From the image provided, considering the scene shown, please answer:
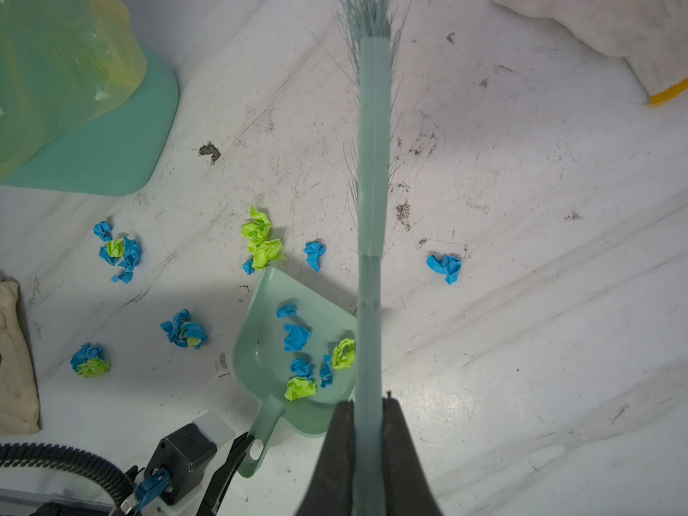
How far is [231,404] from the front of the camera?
375 mm

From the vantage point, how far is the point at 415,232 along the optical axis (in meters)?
0.30

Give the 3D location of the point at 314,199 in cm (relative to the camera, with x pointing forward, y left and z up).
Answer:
(33.2, 3.2, 6.3)

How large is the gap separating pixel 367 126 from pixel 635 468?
361 mm

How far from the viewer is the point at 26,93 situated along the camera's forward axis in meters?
0.25

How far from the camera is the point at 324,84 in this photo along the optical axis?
323 millimetres

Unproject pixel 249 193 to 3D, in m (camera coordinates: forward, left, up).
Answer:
(0.359, 0.113, 0.074)

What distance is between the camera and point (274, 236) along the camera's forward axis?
349mm

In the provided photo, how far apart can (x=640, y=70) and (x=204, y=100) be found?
0.46 meters

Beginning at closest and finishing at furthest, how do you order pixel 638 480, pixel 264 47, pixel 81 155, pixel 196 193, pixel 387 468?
pixel 387 468 < pixel 638 480 < pixel 81 155 < pixel 264 47 < pixel 196 193

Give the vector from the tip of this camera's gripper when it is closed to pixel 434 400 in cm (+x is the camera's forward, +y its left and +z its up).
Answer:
(20.0, -8.7, -8.9)

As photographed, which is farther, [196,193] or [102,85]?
[196,193]

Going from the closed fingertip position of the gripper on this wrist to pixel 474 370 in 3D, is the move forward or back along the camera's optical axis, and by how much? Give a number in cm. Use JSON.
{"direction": "forward", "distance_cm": 18.7}

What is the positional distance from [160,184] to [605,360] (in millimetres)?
532

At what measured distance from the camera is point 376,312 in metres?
0.10

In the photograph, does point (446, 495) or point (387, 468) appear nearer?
point (387, 468)

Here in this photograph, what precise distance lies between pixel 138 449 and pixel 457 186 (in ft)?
1.72

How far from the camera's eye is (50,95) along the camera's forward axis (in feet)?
0.85

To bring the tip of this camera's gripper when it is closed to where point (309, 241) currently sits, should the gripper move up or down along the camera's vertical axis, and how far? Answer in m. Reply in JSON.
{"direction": "up", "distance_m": 0.066}

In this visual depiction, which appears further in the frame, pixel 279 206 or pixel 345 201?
pixel 279 206

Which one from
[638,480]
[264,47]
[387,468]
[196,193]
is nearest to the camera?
[387,468]

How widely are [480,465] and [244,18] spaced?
0.53 m

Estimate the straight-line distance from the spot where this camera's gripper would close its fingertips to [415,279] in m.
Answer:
0.22

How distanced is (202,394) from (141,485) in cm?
20.6

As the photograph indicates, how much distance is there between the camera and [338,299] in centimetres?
32.6

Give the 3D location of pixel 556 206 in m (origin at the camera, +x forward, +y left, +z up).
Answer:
(0.254, -0.198, 0.045)

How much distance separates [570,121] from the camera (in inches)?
9.77
